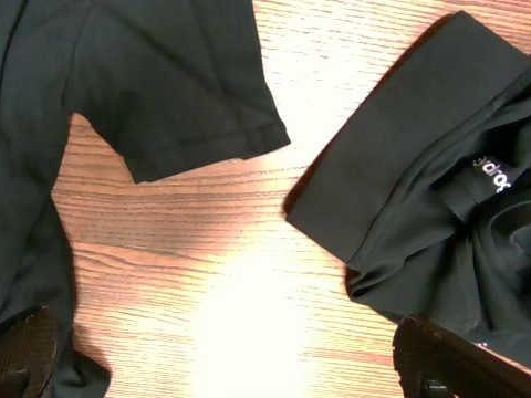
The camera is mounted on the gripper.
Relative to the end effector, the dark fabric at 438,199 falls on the right.
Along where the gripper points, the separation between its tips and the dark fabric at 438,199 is 16 centimeters.
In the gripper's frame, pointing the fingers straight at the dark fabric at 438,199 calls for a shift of 15 centimeters right and 4 centimeters down.
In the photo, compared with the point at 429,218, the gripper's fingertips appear lower.
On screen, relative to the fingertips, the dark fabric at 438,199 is higher.
